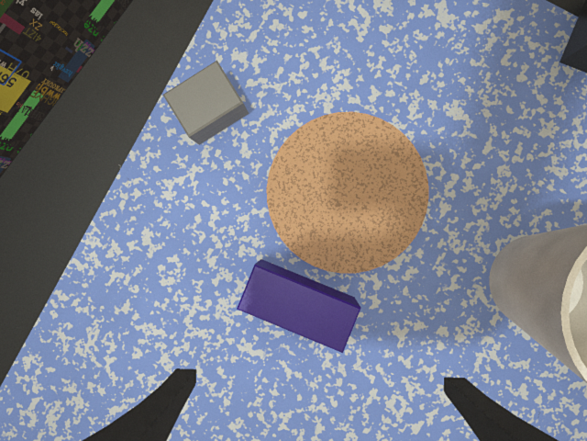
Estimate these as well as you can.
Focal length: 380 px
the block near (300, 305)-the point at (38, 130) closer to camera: block near (300, 305)
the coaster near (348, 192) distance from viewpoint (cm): 22.7
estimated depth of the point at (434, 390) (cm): 22.9
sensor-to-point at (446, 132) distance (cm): 22.9
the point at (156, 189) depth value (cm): 23.6
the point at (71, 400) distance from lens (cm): 23.7
